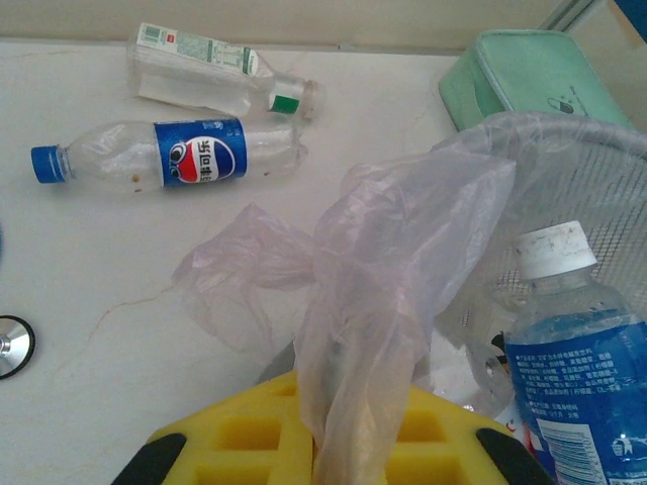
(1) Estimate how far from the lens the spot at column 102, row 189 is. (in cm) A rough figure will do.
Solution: The spot at column 102, row 189 sits about 36 centimeters away.
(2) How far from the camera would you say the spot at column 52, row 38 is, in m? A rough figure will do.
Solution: Roughly 0.42 meters from the viewpoint.
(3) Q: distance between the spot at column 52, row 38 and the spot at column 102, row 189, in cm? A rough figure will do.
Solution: Somewhere around 20 centimeters.
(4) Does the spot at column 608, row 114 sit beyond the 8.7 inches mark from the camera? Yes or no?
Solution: yes
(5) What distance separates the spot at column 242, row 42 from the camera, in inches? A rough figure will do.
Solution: It's 21 inches away.
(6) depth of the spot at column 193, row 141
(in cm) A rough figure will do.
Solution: Roughly 35 centimeters from the viewpoint.
